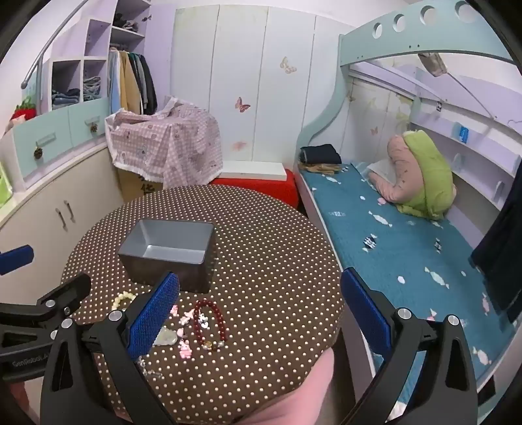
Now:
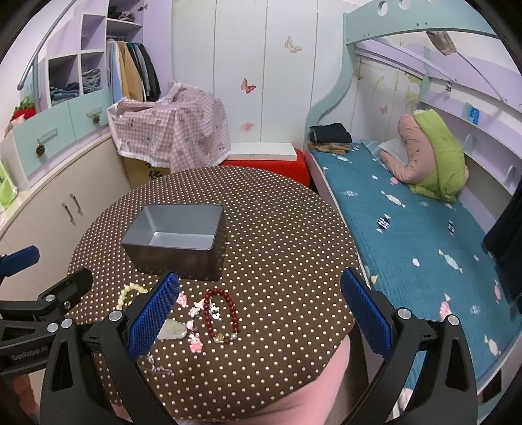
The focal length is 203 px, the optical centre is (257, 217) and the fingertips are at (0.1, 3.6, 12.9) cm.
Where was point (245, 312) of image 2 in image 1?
[232, 323]
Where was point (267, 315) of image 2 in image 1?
[253, 326]
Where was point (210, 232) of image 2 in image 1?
[201, 248]
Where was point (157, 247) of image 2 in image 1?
[150, 259]
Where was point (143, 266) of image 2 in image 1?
[136, 277]
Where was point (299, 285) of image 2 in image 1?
[283, 299]
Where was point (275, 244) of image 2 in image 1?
[261, 261]
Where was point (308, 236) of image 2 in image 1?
[292, 254]
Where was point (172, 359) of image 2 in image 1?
[162, 364]
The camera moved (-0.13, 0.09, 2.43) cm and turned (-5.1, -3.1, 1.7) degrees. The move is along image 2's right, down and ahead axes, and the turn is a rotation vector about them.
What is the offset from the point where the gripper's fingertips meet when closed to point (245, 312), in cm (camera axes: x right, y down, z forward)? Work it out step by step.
Match in image 1: (232, 323)
Lens distortion: too large to triangulate
Estimated depth ≈ 24.4 cm
Right of the camera ≈ -1.5 cm
Down from the camera ≈ 12.4 cm
From the fingertips = (right, down, depth) − fingertips = (-1.5, 12.4, 24.4) − (0.1, 3.6, 12.9) = (-1.6, 8.8, 11.5) cm
Between the fingers? no
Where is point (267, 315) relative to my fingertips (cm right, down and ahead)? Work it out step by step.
Match in image 1: (253, 326)
Lens distortion: too large to triangulate
Estimated depth ≈ 24.0 cm
Right of the camera ≈ 1.4 cm
Down from the camera ≈ 12.7 cm
From the fingertips = (right, down, depth) − fingertips = (1.4, 12.7, 24.0) − (0.1, 3.6, 12.9) = (1.3, 9.1, 11.1) cm
Between the fingers? no
